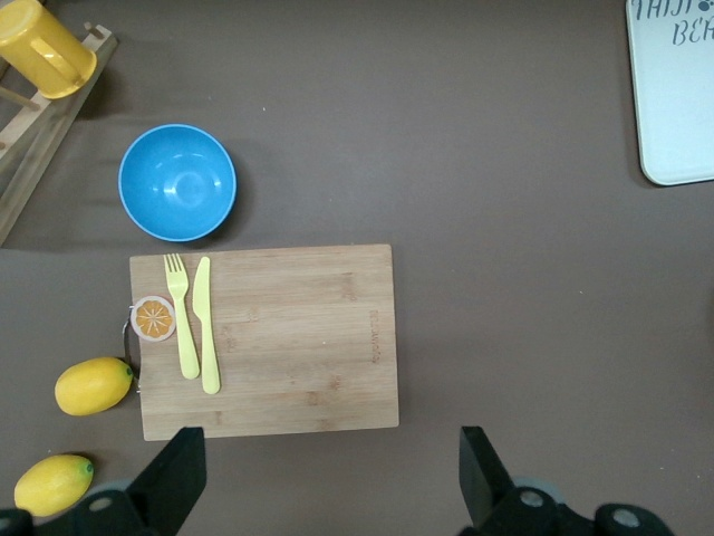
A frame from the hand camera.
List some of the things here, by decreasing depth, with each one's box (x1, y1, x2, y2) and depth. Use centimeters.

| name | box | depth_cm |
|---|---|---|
| white tray | [626, 0, 714, 185] | 56.4 |
| wooden cutting board | [131, 245, 398, 440] | 55.2 |
| yellow knife | [192, 257, 221, 394] | 54.7 |
| orange slice | [131, 296, 175, 342] | 53.7 |
| yellow fork | [164, 253, 200, 379] | 53.5 |
| blue bowl | [118, 124, 238, 242] | 53.4 |
| yellow lemon | [15, 454, 94, 516] | 50.9 |
| wooden mug rack | [0, 22, 118, 247] | 50.6 |
| yellow lemon | [55, 357, 133, 415] | 50.6 |
| yellow mug | [0, 0, 97, 99] | 42.4 |

